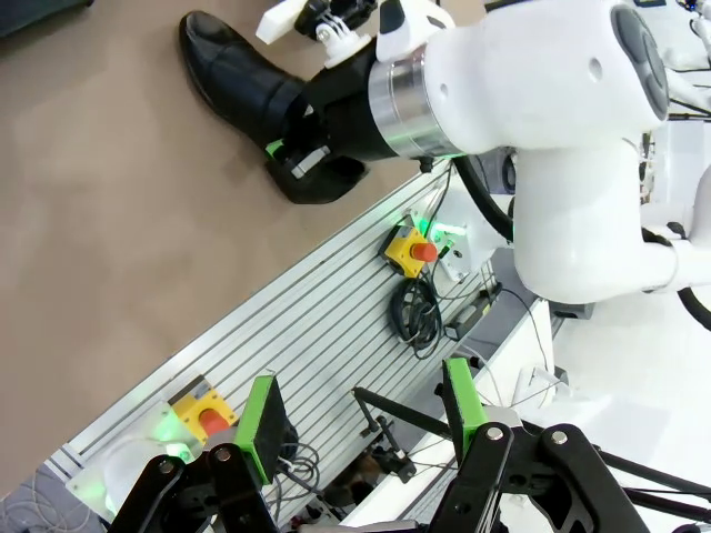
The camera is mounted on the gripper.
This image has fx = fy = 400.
The depth of the spot at <357, 424> is 85 centimeters.
In camera coordinates, the spot at <330, 295> has a depth of 75 centimeters.
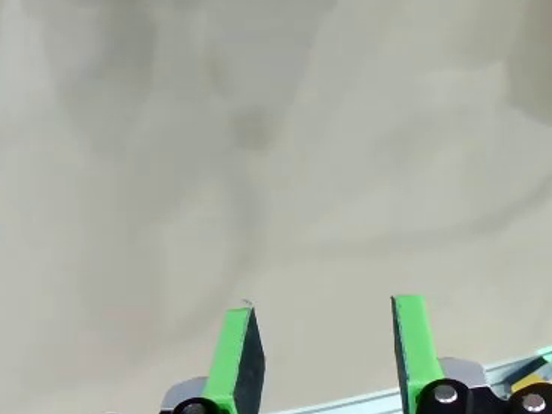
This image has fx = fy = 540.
The depth of the spot at <125, 359> is 42 centimeters.
In camera coordinates, the spot at <551, 63> has a depth of 43 centimeters.
